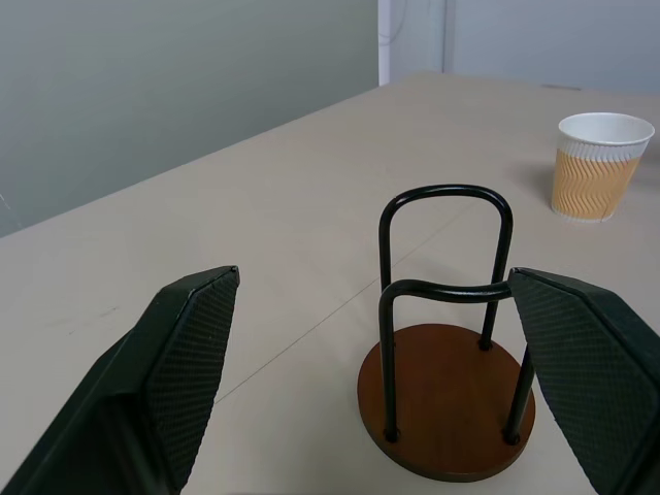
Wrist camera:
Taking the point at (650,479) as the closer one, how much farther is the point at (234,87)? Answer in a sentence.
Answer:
Depth difference is 31.2 inches.
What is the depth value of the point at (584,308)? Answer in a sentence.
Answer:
That's 2.9 inches.
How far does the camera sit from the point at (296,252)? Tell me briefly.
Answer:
15.5 inches from the camera.
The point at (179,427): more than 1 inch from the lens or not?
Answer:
yes
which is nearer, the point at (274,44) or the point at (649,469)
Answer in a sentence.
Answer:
The point at (649,469) is closest.
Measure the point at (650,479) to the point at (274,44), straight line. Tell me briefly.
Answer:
Somewhere around 37.9 inches.
